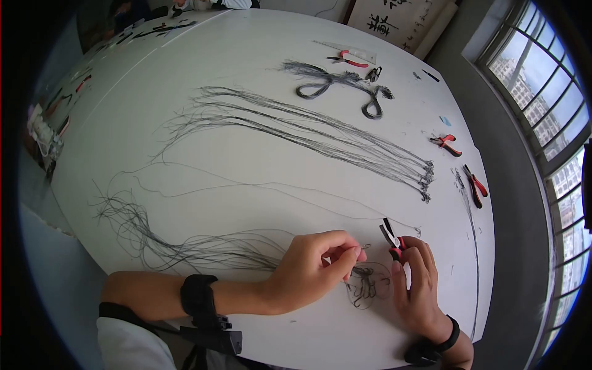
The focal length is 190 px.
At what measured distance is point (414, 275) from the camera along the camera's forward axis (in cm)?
18.4

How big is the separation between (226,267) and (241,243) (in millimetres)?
37

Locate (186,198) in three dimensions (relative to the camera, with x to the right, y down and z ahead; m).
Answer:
(-0.166, 0.016, 0.219)

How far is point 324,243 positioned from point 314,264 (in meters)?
0.023

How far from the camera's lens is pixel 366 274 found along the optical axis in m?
0.232

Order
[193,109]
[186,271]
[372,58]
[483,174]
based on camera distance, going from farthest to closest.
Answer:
[372,58]
[483,174]
[193,109]
[186,271]

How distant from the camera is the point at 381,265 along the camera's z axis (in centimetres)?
23.9

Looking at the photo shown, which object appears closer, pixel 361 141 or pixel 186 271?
pixel 186 271

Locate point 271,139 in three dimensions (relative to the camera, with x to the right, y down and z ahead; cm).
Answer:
(-5.8, -7.3, 28.6)

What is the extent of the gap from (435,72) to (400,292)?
1.045 meters

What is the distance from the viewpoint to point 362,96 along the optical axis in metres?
0.377

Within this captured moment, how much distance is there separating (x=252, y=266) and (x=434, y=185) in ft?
1.169

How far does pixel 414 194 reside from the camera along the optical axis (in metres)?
0.301

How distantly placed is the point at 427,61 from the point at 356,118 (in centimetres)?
160.9

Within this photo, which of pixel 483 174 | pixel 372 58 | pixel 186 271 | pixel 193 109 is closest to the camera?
pixel 186 271

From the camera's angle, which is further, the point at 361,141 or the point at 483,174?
the point at 483,174

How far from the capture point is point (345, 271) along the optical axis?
165 mm

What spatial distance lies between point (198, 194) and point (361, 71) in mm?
502

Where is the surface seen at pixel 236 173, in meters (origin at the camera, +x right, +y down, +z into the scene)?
(-0.100, -0.018, 0.249)

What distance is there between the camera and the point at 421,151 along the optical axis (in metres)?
0.353

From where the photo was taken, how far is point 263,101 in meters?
0.317

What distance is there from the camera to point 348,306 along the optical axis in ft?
0.691

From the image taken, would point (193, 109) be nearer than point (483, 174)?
Yes
